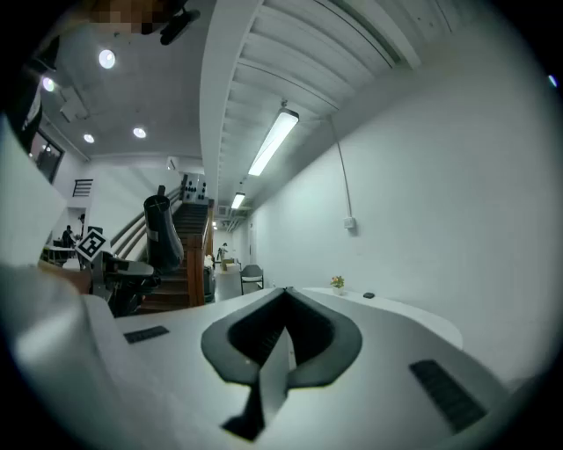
Input: camera to the little plant distance pls
Output: Approximately 0.9 m.
Input: Camera distance of the spot at pixel x=311, y=148?
Output: Approximately 1.5 m.
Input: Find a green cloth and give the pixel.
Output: Not found.
